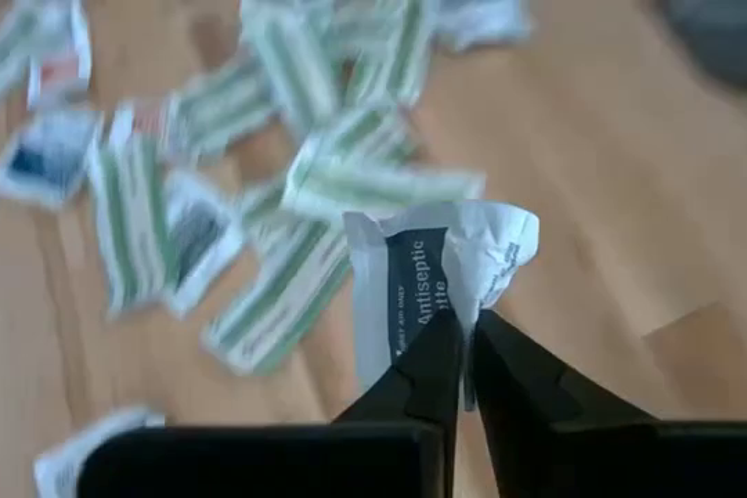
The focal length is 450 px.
Operator: How wide is the green-and-white strip packet at (137,251), for grasping purposes (centimetres)? Tell me briefly.
Robot: About 3.3 cm, judging by the image.
Operator: Distance of the green-and-white strip packet at (137,251) from the lens (centimetres)? Tell me briefly.
Robot: 20.3 cm.
